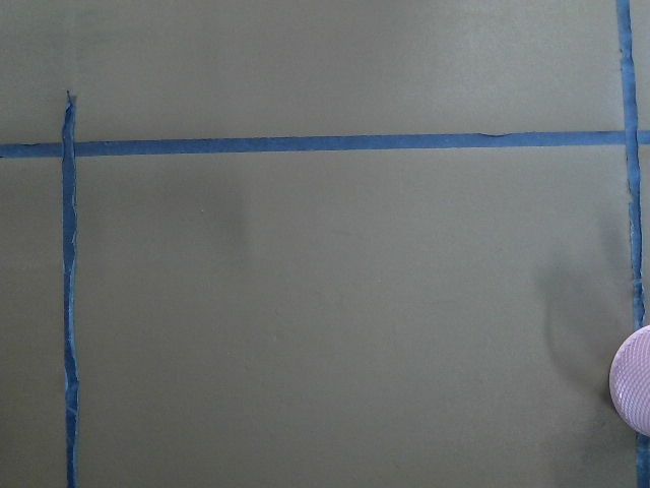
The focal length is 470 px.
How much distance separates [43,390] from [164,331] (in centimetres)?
9.2

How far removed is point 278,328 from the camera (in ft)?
1.08

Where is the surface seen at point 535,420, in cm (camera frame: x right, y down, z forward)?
(14.8, 12.2, 33.3)

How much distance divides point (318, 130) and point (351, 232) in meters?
0.08

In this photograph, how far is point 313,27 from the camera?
33.7 cm

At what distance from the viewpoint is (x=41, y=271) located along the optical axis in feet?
1.07

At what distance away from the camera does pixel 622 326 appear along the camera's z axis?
336 millimetres

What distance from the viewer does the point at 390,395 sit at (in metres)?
0.33

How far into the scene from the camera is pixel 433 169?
336 mm

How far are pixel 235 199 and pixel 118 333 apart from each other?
0.12 metres

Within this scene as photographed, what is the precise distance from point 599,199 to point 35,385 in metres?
0.42

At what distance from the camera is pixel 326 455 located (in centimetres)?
32.8

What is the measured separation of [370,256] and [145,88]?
197 millimetres

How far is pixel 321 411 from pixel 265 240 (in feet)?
0.41

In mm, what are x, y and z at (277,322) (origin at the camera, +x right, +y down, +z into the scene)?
(-33, 53, 330)

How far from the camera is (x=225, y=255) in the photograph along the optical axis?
0.33 m

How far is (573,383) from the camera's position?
33.4 cm

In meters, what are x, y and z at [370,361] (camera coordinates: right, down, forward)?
(0.031, 0.080, 0.331)
